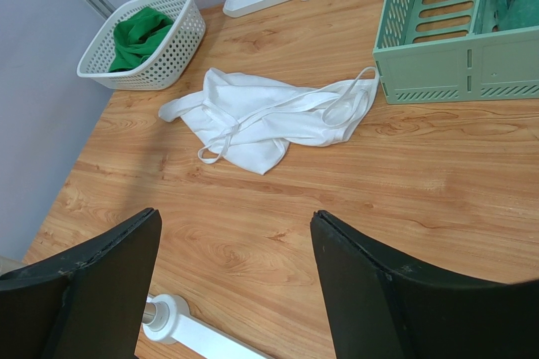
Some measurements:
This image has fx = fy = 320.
the cloth at (x=250, y=113) separation from fingertips (inches) = 13
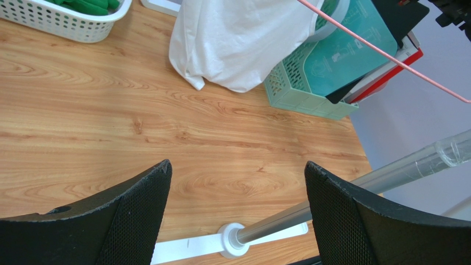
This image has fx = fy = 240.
the white perforated plastic basket at (x=84, y=28) separation from fingertips (inches) = 17
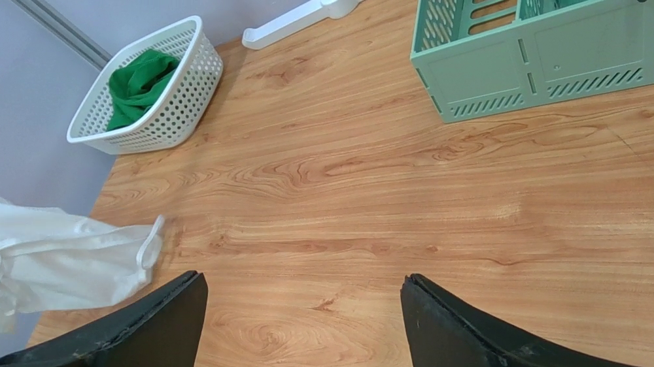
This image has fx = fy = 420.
the cloth at (x=29, y=258) separation from fingertips (inches) = 18
